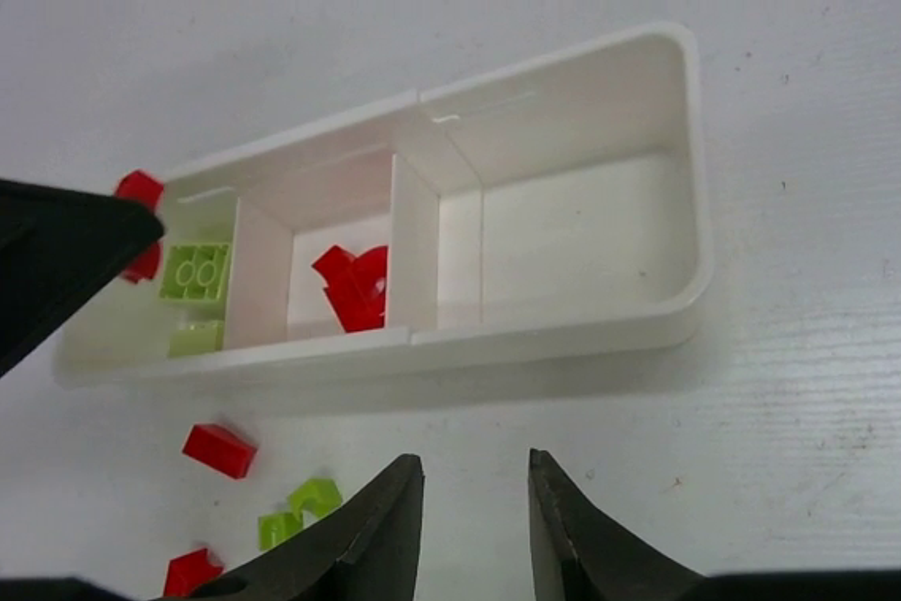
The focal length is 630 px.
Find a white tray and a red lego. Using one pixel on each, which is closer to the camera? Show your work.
White tray: pixel (530, 191), depth ≈ 27.3 cm
Red lego: pixel (213, 444), depth ≈ 30.6 cm
Depths: 27.3 < 30.6
Answer: white tray
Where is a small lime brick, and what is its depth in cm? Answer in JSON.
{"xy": [319, 495], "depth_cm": 27.4}
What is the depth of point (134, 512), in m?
0.342
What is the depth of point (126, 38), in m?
0.436
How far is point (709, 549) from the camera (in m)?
0.219
